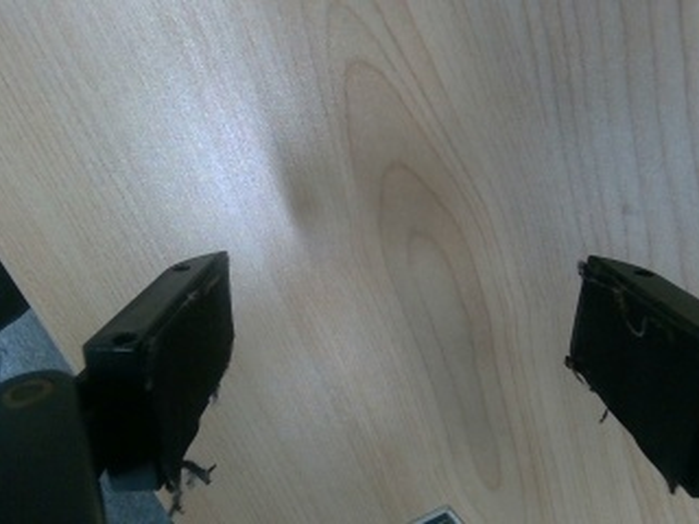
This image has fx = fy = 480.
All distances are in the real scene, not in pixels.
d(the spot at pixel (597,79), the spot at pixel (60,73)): 14.6 centimetres
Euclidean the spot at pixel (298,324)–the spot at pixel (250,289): 1.9 centimetres
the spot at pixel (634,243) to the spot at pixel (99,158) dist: 16.0 centimetres
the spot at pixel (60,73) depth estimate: 12.9 centimetres
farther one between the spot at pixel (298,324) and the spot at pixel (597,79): The spot at pixel (298,324)
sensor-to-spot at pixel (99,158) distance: 13.7 centimetres
